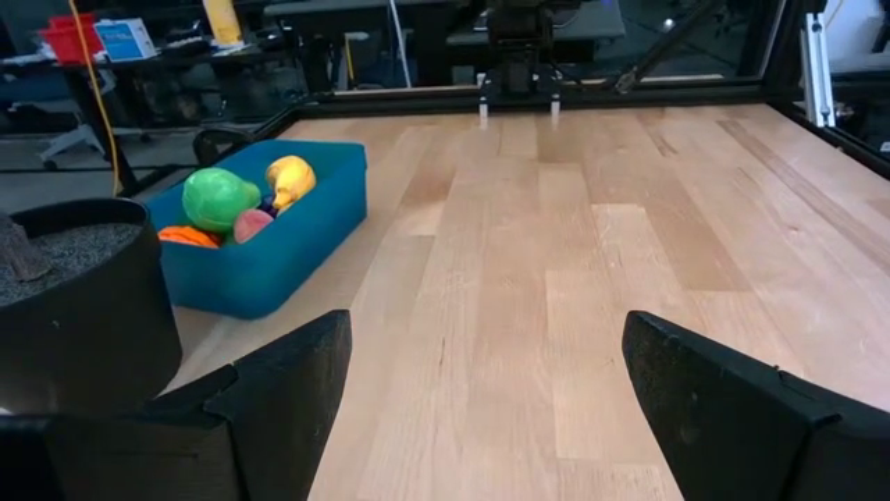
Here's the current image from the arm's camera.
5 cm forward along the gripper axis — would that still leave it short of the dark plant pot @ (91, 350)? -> Yes.
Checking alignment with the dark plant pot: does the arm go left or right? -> Left.
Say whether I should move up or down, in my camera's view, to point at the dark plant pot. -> Down.
